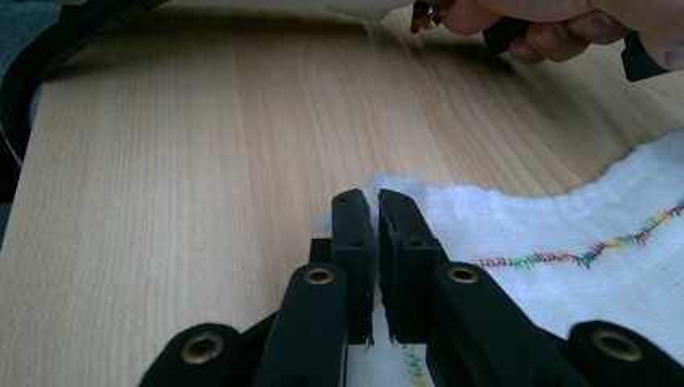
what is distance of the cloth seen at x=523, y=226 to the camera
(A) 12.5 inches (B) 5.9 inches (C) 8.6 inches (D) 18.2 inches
B
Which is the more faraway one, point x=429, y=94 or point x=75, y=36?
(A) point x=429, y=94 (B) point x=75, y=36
A
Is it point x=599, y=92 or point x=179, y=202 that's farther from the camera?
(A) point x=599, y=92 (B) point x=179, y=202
A
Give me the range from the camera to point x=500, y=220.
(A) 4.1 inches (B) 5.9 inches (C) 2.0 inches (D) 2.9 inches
B
